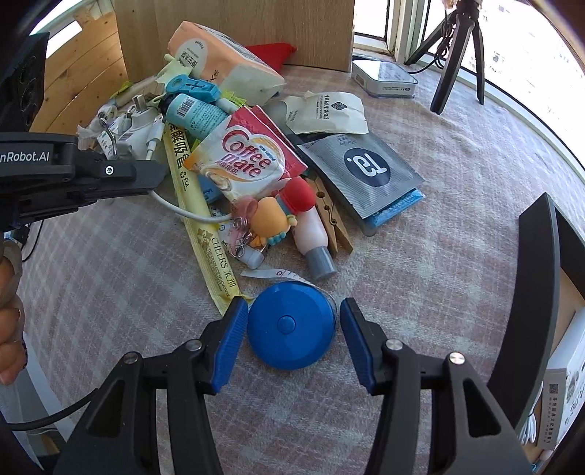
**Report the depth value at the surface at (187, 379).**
58 millimeters

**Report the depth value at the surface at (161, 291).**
143 millimeters

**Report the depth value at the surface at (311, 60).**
243 millimeters

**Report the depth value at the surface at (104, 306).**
140 millimeters

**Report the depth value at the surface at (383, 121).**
192 millimeters

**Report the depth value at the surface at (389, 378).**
62 millimeters

